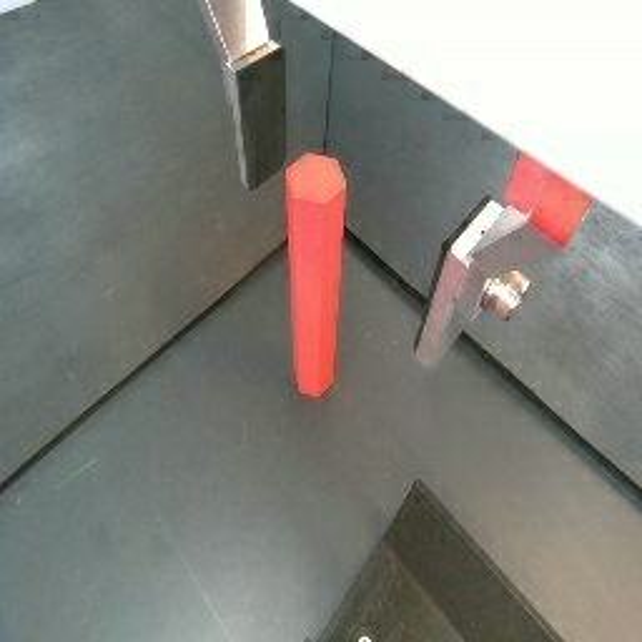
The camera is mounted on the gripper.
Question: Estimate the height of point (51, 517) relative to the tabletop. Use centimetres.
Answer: It's 0.0 centimeters up.

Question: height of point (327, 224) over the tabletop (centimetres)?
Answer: It's 13.8 centimeters up.

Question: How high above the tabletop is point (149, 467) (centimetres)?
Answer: Its height is 0.0 centimeters.

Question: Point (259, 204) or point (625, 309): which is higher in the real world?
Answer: Point (625, 309) is higher.

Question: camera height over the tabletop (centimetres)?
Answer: It's 28.0 centimeters up.

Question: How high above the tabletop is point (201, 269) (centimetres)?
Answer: Its height is 2.7 centimeters.

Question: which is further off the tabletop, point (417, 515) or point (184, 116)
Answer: It's point (184, 116).

